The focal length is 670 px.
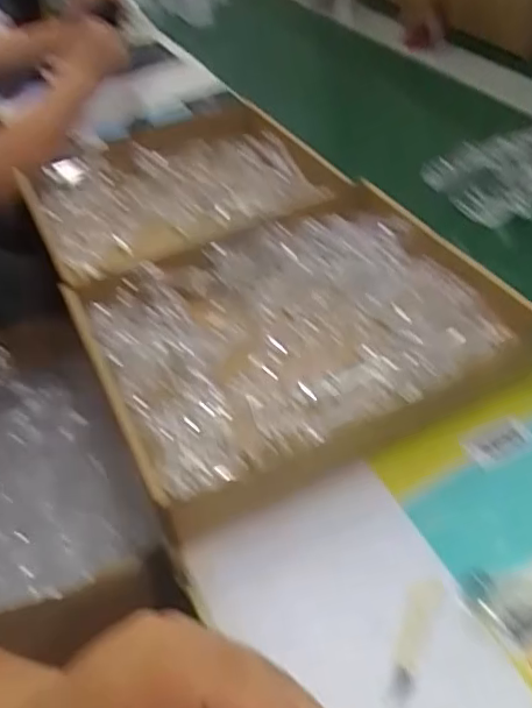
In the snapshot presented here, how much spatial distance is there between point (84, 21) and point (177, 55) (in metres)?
0.201

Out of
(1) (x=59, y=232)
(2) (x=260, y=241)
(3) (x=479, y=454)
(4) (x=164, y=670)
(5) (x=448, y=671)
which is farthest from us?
(1) (x=59, y=232)

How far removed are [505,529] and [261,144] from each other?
22.23 inches

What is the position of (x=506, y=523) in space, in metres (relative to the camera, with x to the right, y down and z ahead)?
(0.161, 0.113, 0.443)

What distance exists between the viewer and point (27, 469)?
775 mm

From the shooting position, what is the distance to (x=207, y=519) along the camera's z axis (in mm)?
434

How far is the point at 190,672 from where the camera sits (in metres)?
0.184

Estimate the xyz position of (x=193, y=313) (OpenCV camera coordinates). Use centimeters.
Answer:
(-6.6, -3.7, 61.7)

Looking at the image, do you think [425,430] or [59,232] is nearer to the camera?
[425,430]

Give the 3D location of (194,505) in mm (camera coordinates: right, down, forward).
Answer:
(-45, 96, 428)

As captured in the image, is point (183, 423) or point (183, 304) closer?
point (183, 423)

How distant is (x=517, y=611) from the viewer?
0.393 m

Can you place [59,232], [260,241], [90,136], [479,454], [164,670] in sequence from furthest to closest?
[90,136], [59,232], [260,241], [479,454], [164,670]

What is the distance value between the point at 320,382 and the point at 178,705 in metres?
0.345

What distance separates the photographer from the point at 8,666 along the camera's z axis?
29.4 centimetres

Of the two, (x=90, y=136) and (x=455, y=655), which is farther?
(x=90, y=136)

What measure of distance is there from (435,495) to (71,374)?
1.855ft

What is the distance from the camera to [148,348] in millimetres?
569

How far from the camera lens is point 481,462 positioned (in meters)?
0.480

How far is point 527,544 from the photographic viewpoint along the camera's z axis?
429mm

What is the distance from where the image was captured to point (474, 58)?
3.483 ft

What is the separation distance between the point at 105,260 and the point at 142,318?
5.18 inches

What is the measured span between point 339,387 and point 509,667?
0.743 ft
